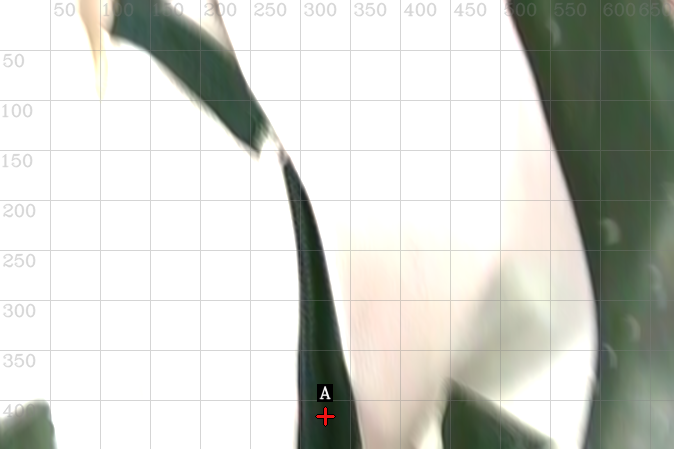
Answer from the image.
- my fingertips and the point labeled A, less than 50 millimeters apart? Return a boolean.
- True
